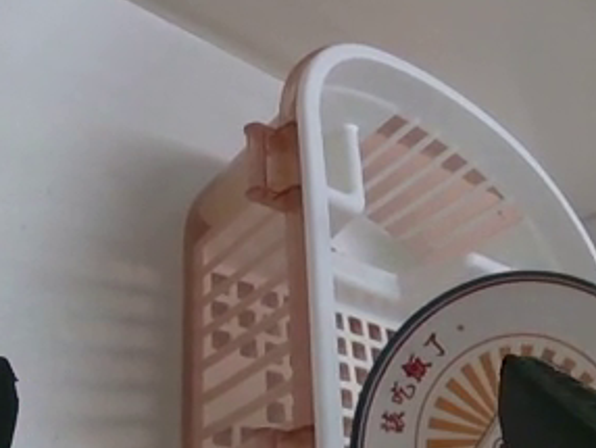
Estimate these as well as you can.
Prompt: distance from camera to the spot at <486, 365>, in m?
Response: Around 0.45 meters

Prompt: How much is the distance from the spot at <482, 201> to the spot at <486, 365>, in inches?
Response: Around 9 inches

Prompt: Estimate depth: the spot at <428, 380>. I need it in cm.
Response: Around 46 centimeters

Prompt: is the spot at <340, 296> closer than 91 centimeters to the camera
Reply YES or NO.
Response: YES

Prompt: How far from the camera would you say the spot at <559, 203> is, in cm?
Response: Around 63 centimeters

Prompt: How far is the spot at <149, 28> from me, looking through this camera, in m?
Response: Around 0.65 meters

